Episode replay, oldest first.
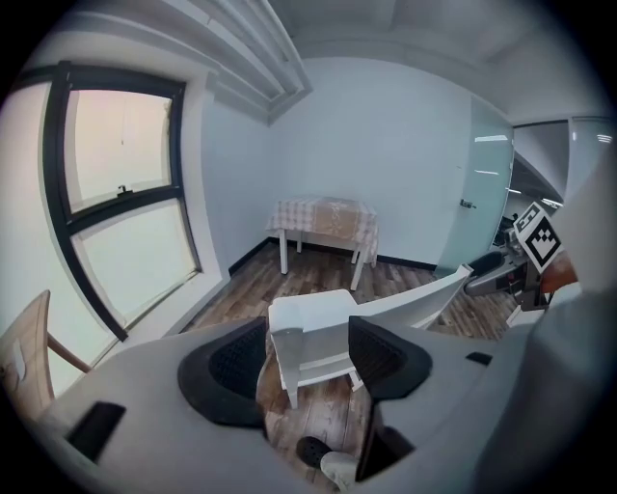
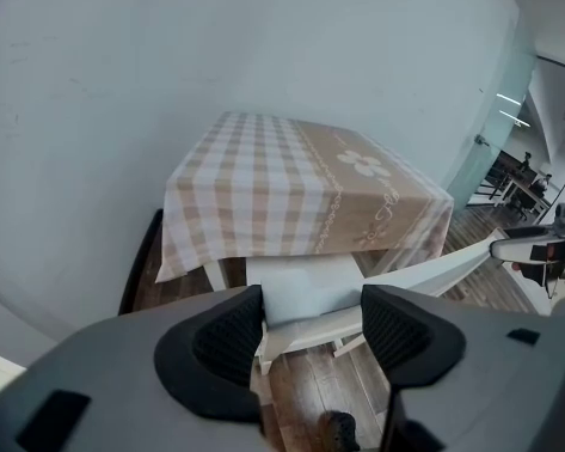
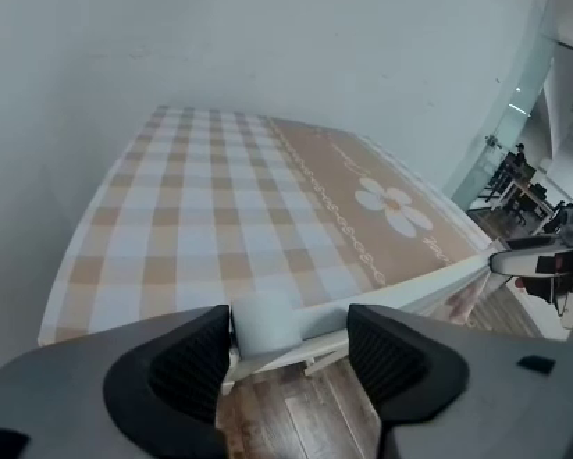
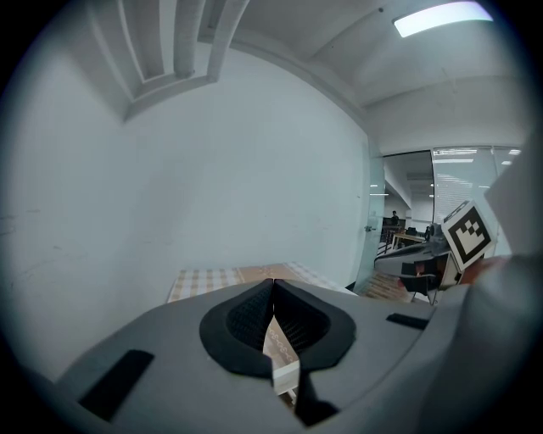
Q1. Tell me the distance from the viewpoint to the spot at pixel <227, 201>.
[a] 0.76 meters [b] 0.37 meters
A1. [a]

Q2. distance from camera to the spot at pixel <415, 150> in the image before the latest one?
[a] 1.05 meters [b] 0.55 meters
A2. [a]

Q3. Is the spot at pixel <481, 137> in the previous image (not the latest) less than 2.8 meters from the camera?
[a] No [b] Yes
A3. [b]

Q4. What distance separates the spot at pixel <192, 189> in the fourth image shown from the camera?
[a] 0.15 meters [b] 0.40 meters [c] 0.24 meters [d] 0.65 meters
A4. [d]

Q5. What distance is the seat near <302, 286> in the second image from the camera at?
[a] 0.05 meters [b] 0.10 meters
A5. [b]

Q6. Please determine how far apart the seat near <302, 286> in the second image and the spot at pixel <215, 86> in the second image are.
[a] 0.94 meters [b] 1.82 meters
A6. [a]

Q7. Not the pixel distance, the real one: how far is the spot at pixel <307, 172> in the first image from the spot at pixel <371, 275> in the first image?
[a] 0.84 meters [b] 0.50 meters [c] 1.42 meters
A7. [c]

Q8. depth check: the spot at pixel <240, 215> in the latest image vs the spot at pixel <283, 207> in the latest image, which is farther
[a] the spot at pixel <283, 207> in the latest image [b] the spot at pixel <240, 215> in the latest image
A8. [a]

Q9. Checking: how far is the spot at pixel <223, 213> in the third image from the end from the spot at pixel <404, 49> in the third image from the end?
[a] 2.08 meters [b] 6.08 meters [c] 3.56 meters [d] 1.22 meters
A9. [d]

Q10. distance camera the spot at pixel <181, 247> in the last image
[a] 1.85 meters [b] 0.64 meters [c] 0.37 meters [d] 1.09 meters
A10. [b]

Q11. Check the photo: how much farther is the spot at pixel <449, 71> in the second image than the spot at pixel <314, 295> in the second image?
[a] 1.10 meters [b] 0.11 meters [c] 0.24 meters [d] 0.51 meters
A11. [d]

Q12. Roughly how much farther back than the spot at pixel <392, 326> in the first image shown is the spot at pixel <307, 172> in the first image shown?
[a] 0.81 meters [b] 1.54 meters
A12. [b]

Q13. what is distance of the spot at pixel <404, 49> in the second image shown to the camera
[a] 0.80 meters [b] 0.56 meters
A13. [b]

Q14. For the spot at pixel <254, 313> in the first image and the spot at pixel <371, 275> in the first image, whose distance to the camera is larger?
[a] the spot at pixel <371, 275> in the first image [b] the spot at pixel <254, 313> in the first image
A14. [a]

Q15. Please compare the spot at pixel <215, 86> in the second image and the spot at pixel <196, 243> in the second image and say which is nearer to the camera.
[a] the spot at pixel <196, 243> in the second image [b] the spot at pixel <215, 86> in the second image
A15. [a]

